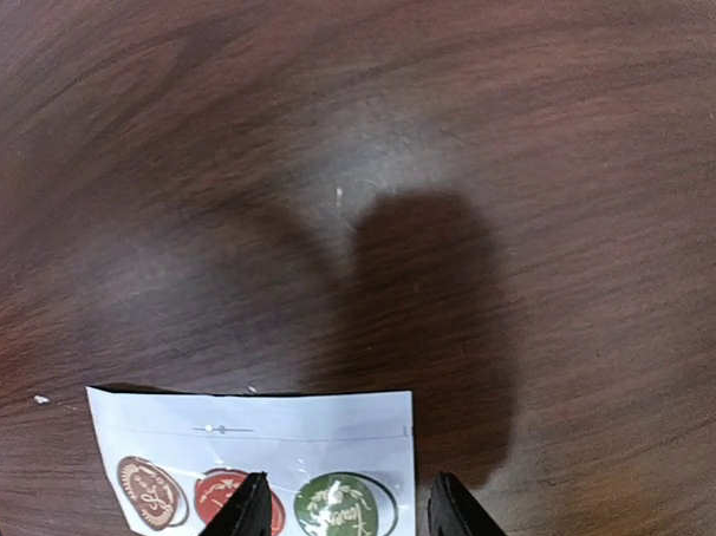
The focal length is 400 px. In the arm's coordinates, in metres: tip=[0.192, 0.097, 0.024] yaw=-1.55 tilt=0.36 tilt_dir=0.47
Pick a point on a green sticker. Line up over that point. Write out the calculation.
Green sticker: pixel (336, 507)
Spot straight below the gripper: (360, 459)
Gap right in the picture ≈ -0.008 m
Gap up in the picture ≈ -0.019 m
Picture right, in the arm's axes = (cos(yaw), sin(yaw)) = (cos(-1.55), sin(-1.55)) = (0.021, -1.000)
Picture up, in the arm's axes = (-sin(yaw), cos(yaw)) = (1.000, 0.021)
Move = gap right × picture right + gap up × picture up = -0.008 × (0.021, -1.000) + (-0.019) × (1.000, 0.021) = (-0.019, 0.008) m
Goal = tip + move = (0.192, 0.097) + (-0.019, 0.008) = (0.173, 0.105) m
Length of the move = √((-0.019)² + 0.008²) = 0.021 m
Lined up before moving (within 0.02 m)? 0.021 ≥ 0.02, so no
